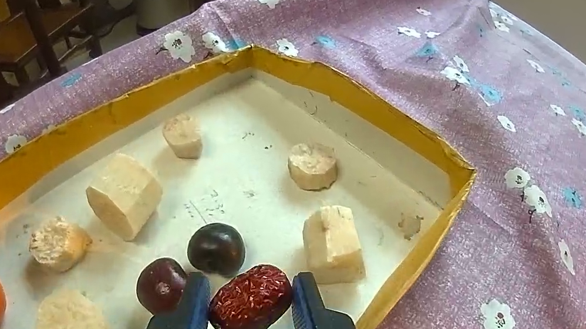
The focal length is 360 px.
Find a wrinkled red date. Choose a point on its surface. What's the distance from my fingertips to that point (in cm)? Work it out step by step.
Where the fingertips would meet: pixel (249, 289), depth ~ 12.9 cm
Wrinkled red date: pixel (253, 300), depth ~ 11.2 cm
Forward = object depth - fingertip depth = 11.2 - 12.9 = -1.7 cm
Right of the fingertips ~ 0.1 cm
Down from the fingertips ~ -0.1 cm
Distance = sqrt(forward**2 + right**2 + down**2) = sqrt((-1.7)**2 + 0.1**2 + (-0.1)**2) = 1.7 cm
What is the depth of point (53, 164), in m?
0.205
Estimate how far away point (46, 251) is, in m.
0.171
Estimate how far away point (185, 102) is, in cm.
25.1
